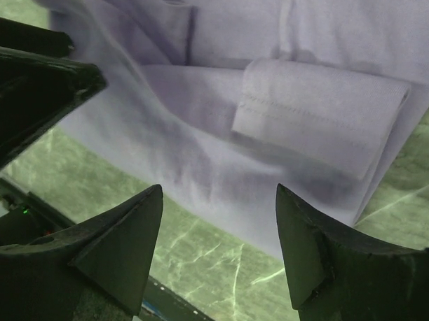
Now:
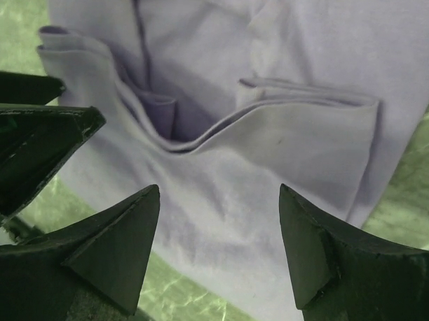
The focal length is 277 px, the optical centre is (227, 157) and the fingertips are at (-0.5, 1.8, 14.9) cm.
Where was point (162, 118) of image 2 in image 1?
[175, 30]
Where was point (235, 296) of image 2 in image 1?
[255, 234]
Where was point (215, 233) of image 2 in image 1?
[234, 163]
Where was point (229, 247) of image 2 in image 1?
[250, 176]
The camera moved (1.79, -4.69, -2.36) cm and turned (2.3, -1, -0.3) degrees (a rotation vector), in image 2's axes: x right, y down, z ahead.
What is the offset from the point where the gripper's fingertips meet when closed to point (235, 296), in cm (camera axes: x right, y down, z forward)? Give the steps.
Same point in image 1: (255, 234)
Lens distortion: small
Corrected for the turn = (255, 234) rotated by (-2.3, 1, 0.3) degrees = (260, 246)
Parallax in y = 246 - 296 = -50 px
Pixels from centre = 246 - 157 = 89 px
Depth = (focal length × move down - pixels from centre × move ahead) / parallax = (277 × (-4.69) - 89 × (-2.36)) / (-50) = (-1299.13 - (-210.04)) / (-50) = -1089.09 / (-50) = 21.8 cm
Right of the camera ≈ 0.6 cm
Down from the camera ≈ 11.1 cm
Offset = (right, down, depth) - fingertips = (0.6, 11.1, 21.8) - (-0.5, 1.8, 14.9) = (1.1, 9.3, 6.9) cm
Between the fingers? no
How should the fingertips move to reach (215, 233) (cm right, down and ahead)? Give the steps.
Same point in image 1: (234, 163)
Lens distortion: small
Corrected for the turn = (234, 163) rotated by (-2.3, 1, 0.3) degrees = (239, 174)
Parallax in y = 174 - 233 = -59 px
Pixels from centre = 174 - 157 = 17 px
Depth = (focal length × move down - pixels from centre × move ahead) / parallax = (277 × (-4.69) - 17 × (-2.36)) / (-59) = (-1299.13 - (-40.12)) / (-59) = -1259.01 / (-59) = 21.3 cm
Right of the camera = (x - centre x) × depth / focal length = (215 - 227) × 21.3 / 277 = -0.9 cm
Down from the camera = (y - centre y) × depth / focal length = (233 - 157) × 21.3 / 277 = 5.8 cm
Offset = (right, down, depth) - fingertips = (-0.9, 5.8, 21.3) - (-0.5, 1.8, 14.9) = (-0.4, 4.0, 6.4) cm
Between the fingers? no
